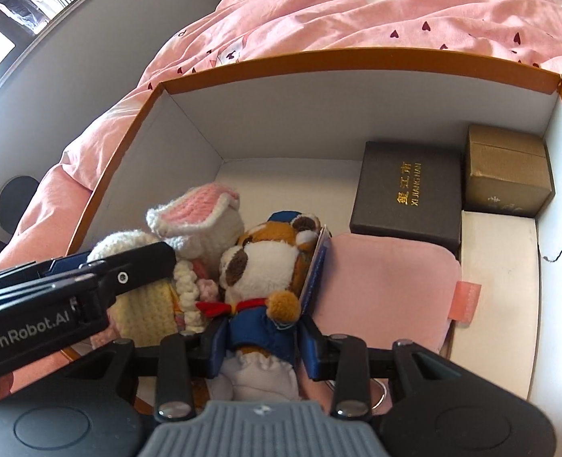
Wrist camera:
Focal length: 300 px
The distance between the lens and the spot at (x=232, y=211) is 18.1 centimeters.
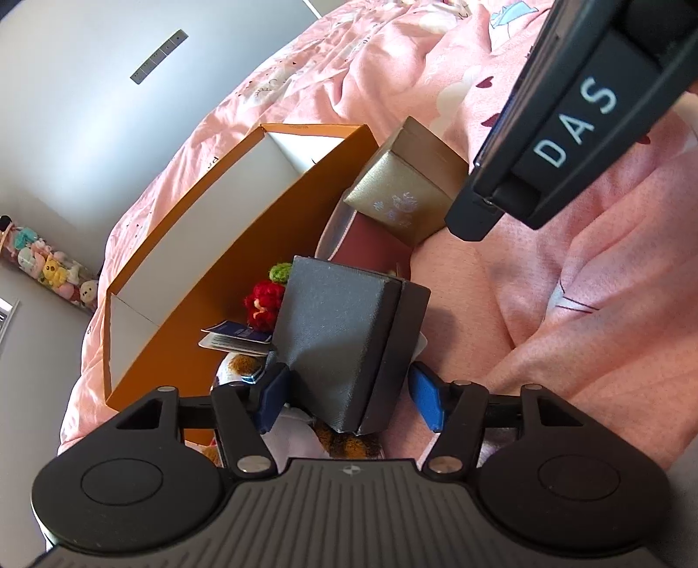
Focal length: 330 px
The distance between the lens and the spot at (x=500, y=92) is 13.9 centimeters.
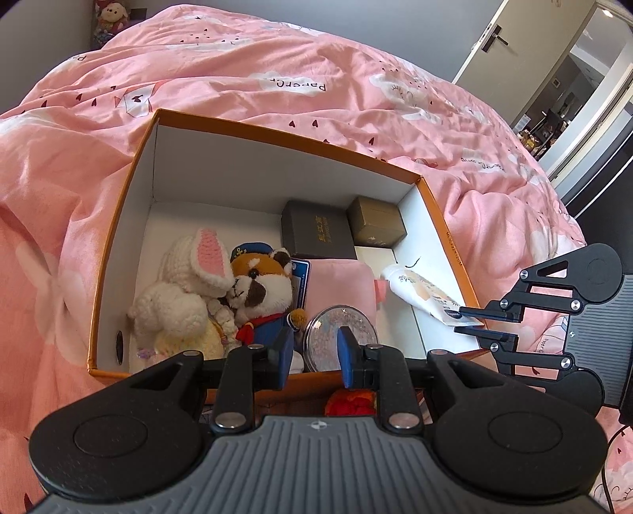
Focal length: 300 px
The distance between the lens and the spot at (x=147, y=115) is 32.6 centimeters.
